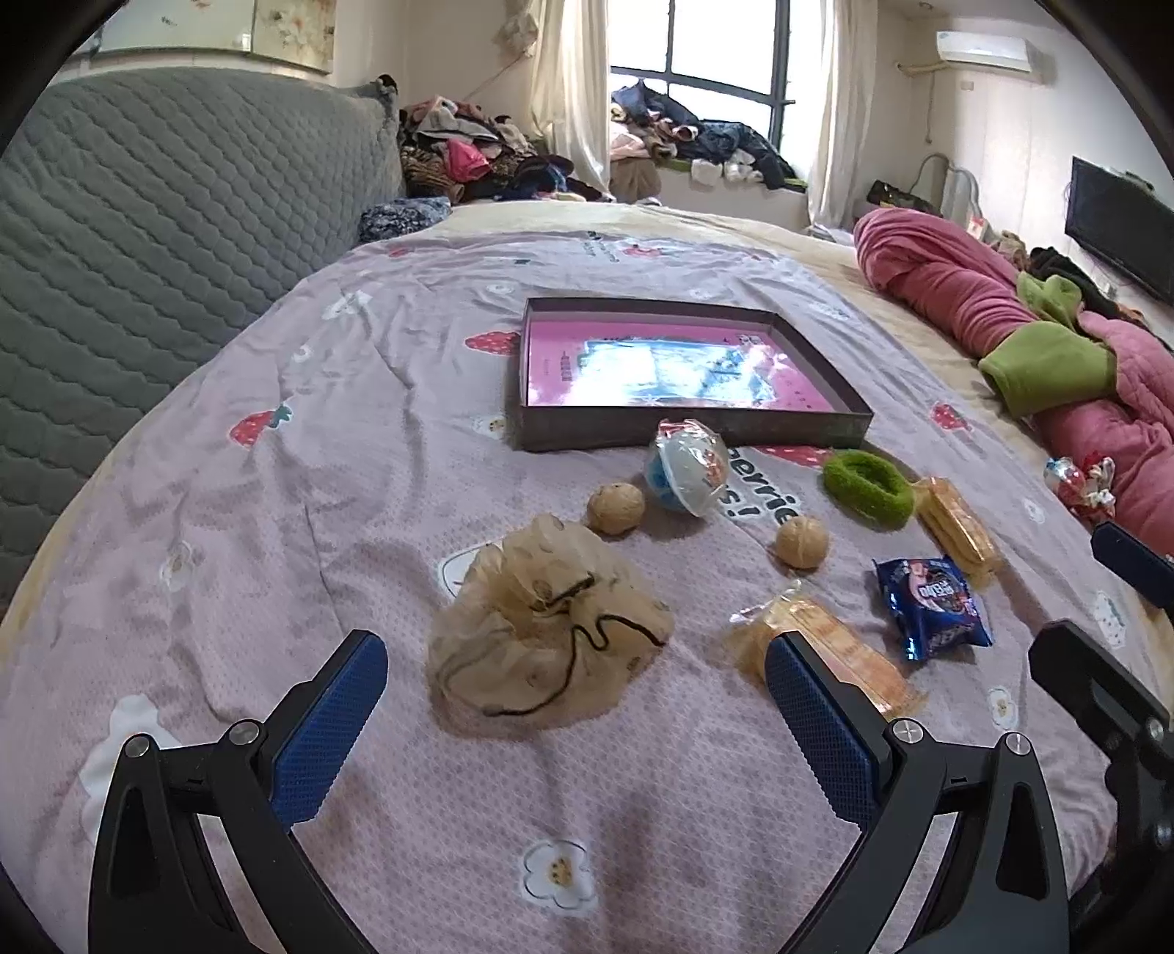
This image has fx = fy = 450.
Question: Does the round plastic capsule at [686, 466] measure less than 10cm from side to side?
Answer: yes

Question: Can you tell me whether the round plastic capsule at [686, 466] or the beige drawstring pouch at [547, 646] is closer to the camera?
Answer: beige drawstring pouch

Question: What is the distance between the camera and the blue biscuit packet at [934, 601] (cm)? Just the number.
Answer: 18.7

